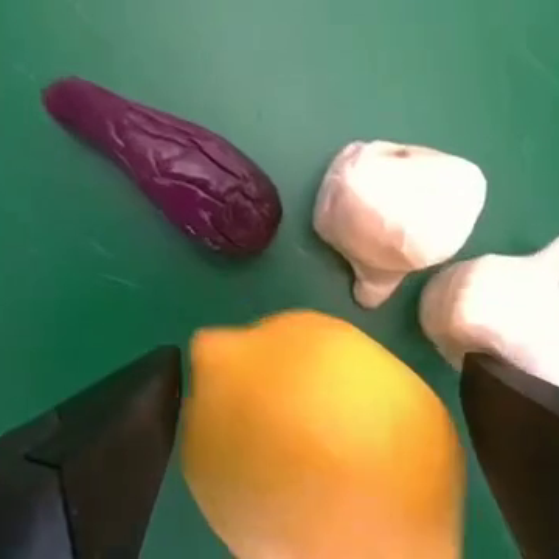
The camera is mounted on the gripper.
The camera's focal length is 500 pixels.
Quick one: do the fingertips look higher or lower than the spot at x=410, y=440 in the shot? Higher
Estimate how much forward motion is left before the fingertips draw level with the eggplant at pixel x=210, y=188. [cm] 1.1 centimeters
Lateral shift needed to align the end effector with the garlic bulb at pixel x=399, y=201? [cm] 1.4 centimeters to the right
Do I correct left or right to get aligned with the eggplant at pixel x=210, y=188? Left
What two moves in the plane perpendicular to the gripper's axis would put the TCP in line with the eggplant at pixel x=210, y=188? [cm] 2.5 centimeters to the left, 3.7 centimeters up
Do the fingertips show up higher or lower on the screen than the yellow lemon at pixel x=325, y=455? Higher
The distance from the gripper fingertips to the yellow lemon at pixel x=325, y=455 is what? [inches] 1.0 inches
